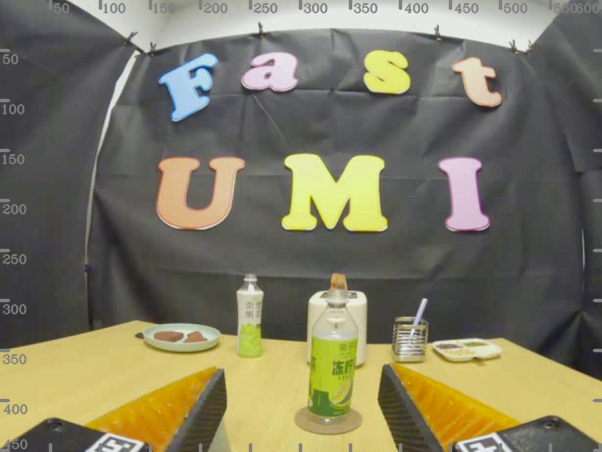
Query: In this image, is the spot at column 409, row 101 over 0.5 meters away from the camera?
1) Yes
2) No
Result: 1) Yes
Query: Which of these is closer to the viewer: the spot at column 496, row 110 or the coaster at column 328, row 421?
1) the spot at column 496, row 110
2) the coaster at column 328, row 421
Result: 2) the coaster at column 328, row 421
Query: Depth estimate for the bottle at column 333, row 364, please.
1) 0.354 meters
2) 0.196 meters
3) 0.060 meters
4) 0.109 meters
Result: 1) 0.354 meters
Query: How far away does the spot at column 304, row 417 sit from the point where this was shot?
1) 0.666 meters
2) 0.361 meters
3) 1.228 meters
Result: 2) 0.361 meters
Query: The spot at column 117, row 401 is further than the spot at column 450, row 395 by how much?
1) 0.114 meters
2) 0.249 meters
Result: 2) 0.249 meters
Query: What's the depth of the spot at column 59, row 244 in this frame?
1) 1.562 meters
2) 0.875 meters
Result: 2) 0.875 meters
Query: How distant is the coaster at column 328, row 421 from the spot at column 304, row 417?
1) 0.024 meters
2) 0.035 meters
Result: 2) 0.035 meters
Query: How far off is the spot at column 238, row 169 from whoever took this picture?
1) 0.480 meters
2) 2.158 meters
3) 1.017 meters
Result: 3) 1.017 meters
